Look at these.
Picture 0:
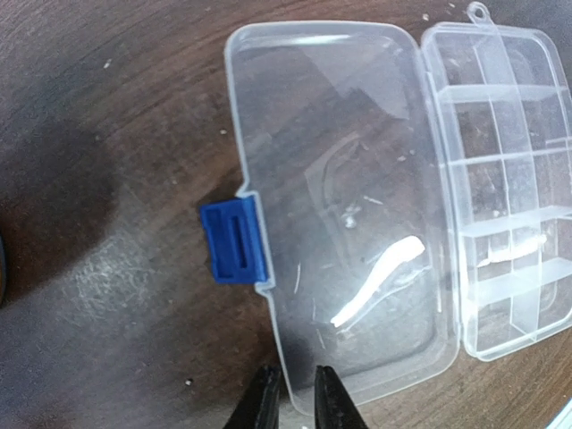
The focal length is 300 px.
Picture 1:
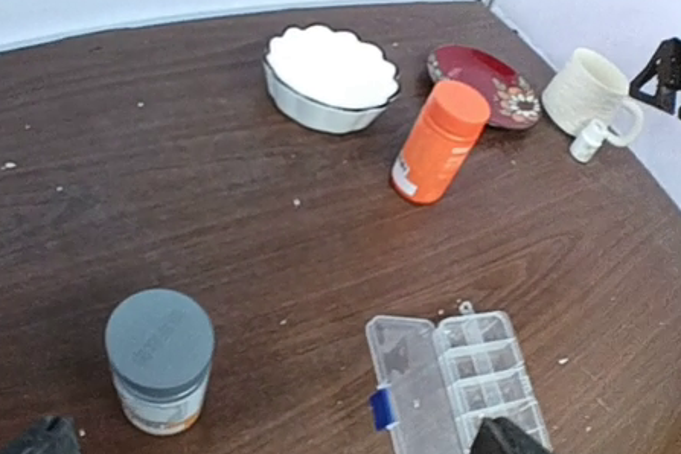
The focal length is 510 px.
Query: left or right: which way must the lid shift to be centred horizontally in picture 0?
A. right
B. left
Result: B
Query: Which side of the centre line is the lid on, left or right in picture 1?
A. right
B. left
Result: B
